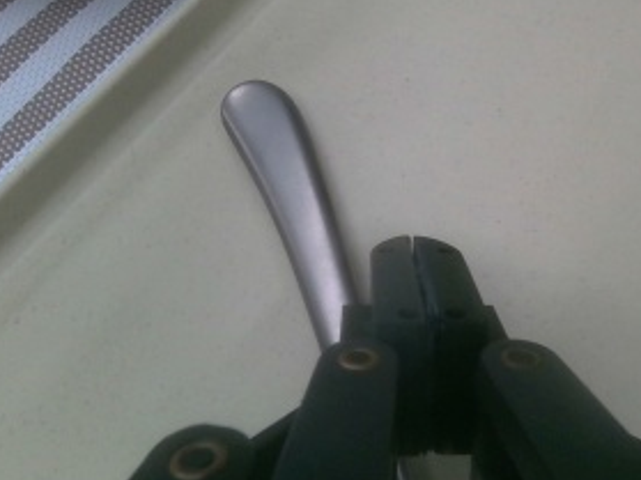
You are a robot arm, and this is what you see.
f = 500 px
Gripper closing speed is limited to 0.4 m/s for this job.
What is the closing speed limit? The closing speed limit is 0.4 m/s.
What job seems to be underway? The gripper seems to be picking up or setting down a piece of cutlery on a pale surface.
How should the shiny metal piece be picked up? Close the jaws squarely across its narrow part, as the smooth metal could slip.
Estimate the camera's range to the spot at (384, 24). 13.7cm.
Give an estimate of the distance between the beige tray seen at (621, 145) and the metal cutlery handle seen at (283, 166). 8.5cm.
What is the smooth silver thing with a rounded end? It looks like the handle of a piece of metal cutlery.
